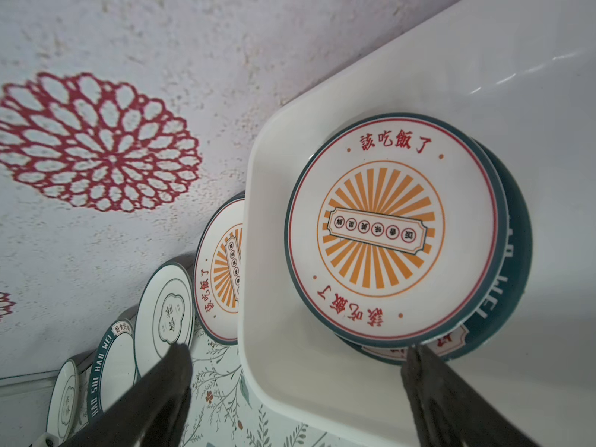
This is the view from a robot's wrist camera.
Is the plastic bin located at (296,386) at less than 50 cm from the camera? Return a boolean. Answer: True
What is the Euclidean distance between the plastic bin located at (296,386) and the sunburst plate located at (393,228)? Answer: About 14.2 cm.
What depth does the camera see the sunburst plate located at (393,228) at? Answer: About 20.7 cm.
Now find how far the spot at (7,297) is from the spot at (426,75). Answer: About 60.8 cm.
